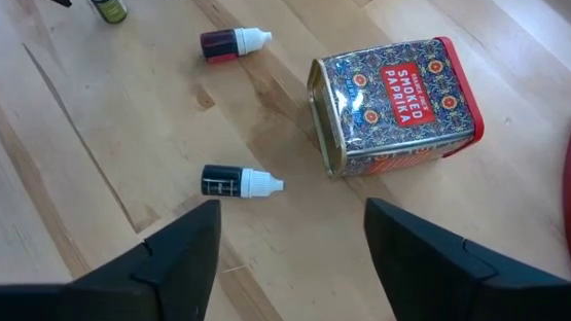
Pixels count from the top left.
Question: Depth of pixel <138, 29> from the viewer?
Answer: 24.1 cm

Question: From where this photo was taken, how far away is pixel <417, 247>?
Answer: 8.0 cm

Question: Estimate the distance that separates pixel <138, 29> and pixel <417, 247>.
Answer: 24.3 cm

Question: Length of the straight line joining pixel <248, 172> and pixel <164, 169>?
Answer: 5.8 cm

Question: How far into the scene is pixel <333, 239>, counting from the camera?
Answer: 20.6 cm

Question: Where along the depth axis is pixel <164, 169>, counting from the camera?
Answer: 21.2 cm

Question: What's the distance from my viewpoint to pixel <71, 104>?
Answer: 22.1 cm

